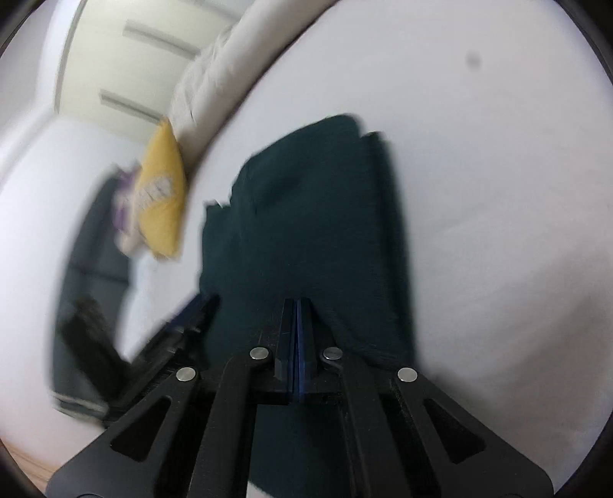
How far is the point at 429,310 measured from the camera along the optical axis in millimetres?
93

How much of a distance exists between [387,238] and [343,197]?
0.040 meters

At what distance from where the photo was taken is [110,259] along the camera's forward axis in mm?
1392

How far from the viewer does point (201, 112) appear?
56.2 cm

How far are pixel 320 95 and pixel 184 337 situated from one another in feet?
0.907

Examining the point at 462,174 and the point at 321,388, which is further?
the point at 462,174

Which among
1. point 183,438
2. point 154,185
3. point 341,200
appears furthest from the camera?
point 154,185

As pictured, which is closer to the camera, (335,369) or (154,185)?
(335,369)

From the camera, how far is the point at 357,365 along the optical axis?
71mm

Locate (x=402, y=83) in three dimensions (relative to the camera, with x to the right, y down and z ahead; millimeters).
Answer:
(75, -129, 137)

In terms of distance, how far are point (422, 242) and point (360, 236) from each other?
36 mm

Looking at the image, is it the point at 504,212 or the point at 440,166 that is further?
the point at 440,166

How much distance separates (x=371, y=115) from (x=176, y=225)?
1.987 feet

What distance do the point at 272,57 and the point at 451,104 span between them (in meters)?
0.584

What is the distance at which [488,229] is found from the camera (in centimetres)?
7.9

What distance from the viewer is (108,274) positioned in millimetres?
1342

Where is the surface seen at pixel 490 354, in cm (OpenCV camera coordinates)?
(7.2, 3.9, 6.5)

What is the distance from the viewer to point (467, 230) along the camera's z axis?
0.087 m

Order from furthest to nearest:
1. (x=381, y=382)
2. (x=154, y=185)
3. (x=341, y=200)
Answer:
(x=154, y=185), (x=341, y=200), (x=381, y=382)

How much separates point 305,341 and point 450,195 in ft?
0.307

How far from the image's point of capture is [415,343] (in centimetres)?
9.3

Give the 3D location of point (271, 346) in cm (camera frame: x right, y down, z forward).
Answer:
(-1.2, 3.5, 8.6)

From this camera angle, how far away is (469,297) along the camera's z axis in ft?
0.261
